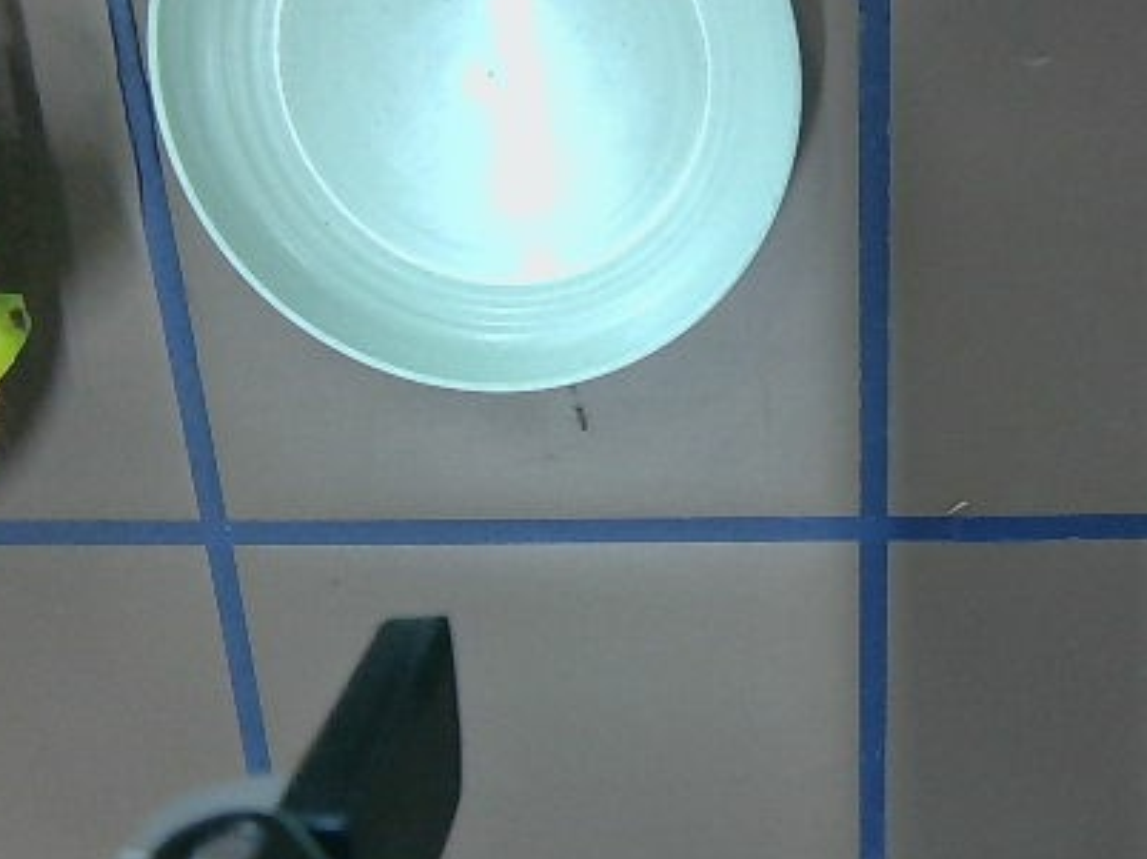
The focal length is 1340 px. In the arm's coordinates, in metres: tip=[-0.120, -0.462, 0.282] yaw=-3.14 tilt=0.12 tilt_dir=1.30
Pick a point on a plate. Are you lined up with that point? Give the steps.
Plate: at (472, 47)
Spot straight below the gripper: (841, 153)
Error right in the picture ≈ -0.114 m
Error up in the picture ≈ 0.036 m
Picture right, in the arm's axes = (cos(yaw), sin(yaw)) = (cos(-3.14), sin(-3.14)) = (-1.000, -0.002)
Picture up, in the arm's axes = (-sin(yaw), cos(yaw)) = (0.002, -1.000)
Move = error right * picture right + error up * picture up = -0.114 * (-1.000, -0.002) + 0.036 * (0.002, -1.000) = (0.114, -0.036) m
Goal = tip + move = (-0.120, -0.462) + (0.114, -0.036) = (-0.006, -0.498) m
Length of the move = sqrt(0.114^2 + (-0.036)^2) = 0.120 m
Lined up (within 0.02 m)? 0.120 >= 0.02, so no
